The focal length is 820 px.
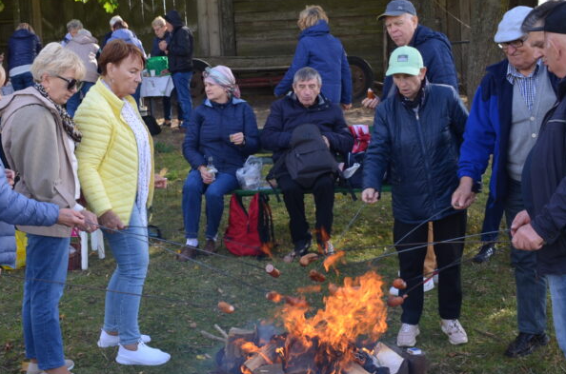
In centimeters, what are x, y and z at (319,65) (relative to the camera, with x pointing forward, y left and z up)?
(882, -39, 131)

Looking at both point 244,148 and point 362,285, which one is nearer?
point 362,285

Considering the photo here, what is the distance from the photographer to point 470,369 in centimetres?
499

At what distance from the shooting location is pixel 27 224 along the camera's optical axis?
156 inches

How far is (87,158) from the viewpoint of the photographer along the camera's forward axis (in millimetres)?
4695

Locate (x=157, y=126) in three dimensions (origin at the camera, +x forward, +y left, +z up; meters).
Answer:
(14.03, 2.15, 1.05)

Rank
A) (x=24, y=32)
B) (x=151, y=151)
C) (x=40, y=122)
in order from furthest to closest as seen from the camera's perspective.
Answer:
(x=24, y=32), (x=151, y=151), (x=40, y=122)

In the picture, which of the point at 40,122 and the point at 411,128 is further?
the point at 411,128

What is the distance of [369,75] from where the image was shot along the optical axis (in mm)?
17623

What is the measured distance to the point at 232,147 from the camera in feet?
25.8

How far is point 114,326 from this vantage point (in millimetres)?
5394

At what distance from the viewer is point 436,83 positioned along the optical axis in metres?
6.23

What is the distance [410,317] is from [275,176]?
2.49 m

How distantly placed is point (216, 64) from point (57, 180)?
48.2ft

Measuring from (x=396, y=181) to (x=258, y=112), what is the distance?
1196 cm

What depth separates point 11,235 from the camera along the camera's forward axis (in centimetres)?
400

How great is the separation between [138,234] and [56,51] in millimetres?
1227

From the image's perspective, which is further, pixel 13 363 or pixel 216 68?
pixel 216 68

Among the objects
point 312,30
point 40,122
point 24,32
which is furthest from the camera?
point 24,32

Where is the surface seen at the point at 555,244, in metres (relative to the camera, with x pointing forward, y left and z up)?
(3.64, -1.19, -0.25)

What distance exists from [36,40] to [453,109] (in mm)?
10139

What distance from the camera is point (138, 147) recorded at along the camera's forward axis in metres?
4.96

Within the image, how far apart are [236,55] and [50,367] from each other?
15142mm
